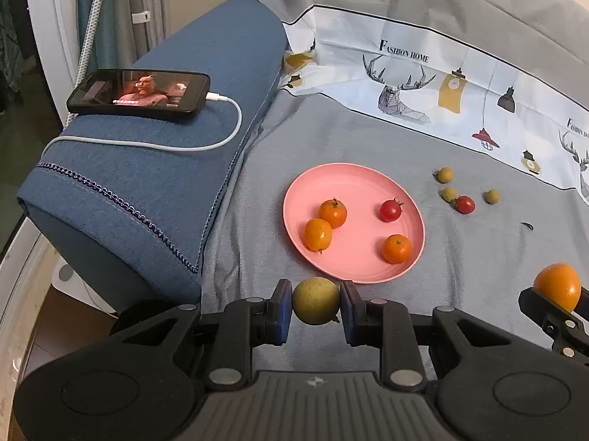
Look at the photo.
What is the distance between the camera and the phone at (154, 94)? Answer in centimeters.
27.2 centimeters
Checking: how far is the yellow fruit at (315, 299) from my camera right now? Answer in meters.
0.126 meters
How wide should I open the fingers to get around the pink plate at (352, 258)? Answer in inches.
7.8 inches
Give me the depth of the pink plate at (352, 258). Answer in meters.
0.391 meters
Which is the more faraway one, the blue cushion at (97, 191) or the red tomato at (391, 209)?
The red tomato
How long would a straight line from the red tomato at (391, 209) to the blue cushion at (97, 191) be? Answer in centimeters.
36.4 centimeters
